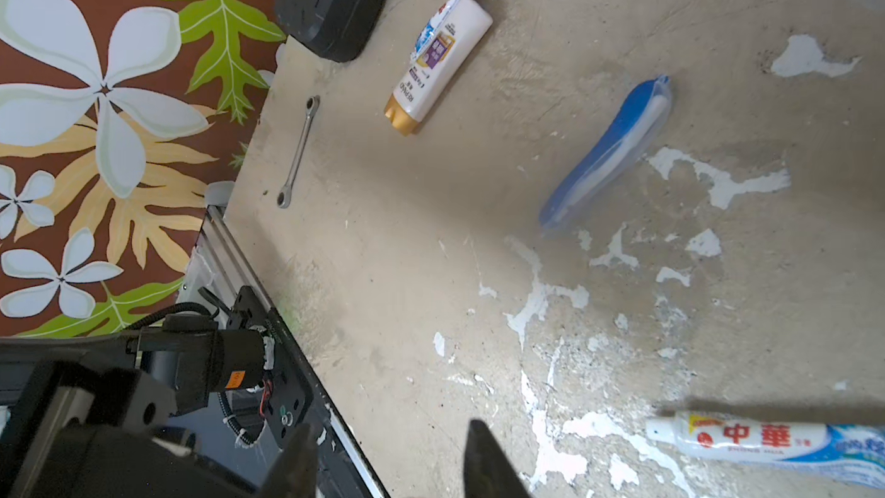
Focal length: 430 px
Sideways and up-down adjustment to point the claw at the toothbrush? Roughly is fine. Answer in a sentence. Before approaching the toothbrush, the arm must first move 13 centimetres to the right and 0 centimetres up.
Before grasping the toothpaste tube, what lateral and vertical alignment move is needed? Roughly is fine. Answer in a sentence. You point straight at the toothpaste tube after moving 17 centimetres to the right and 8 centimetres down.
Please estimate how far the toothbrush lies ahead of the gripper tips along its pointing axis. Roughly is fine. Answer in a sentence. Looking down the gripper's axis, the fingertips are behind the toothbrush by 19 centimetres.
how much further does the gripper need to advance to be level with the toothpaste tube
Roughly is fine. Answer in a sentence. The axial distance from the jaws to the toothpaste tube is 6 centimetres.
